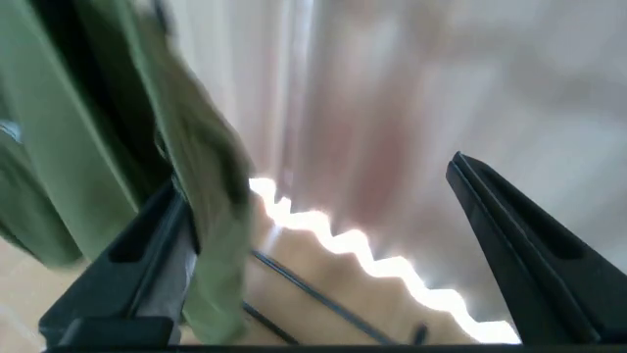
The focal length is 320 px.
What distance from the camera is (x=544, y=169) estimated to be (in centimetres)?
60.4

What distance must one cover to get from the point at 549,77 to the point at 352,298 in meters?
0.757

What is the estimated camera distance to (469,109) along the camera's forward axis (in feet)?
1.917

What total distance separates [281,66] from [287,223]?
0.572 m

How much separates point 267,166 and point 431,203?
19.43 inches

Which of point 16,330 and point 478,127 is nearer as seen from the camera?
point 478,127

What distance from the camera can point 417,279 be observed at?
101.5 centimetres

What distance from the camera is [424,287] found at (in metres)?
1.005

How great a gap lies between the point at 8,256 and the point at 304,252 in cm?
104.3

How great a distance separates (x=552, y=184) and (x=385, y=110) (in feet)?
1.191

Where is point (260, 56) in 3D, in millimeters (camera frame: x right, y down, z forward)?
(-115, -268, 694)

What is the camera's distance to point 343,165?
84.3cm

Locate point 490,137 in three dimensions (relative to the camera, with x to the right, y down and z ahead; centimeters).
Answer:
(34.8, -7.8, 61.0)

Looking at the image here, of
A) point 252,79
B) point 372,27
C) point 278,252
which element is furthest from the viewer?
point 278,252

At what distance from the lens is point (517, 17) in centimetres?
45.1

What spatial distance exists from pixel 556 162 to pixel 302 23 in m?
0.547

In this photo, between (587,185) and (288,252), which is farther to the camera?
(288,252)

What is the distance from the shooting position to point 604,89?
470 mm

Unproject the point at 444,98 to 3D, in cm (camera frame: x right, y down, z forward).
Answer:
(24.9, -14.9, 58.9)

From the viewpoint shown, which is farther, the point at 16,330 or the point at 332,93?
the point at 16,330

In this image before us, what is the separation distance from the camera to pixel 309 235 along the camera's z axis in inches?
42.22

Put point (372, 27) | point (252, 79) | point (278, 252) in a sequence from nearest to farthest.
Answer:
point (372, 27) < point (252, 79) < point (278, 252)

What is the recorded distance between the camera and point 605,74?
456 mm
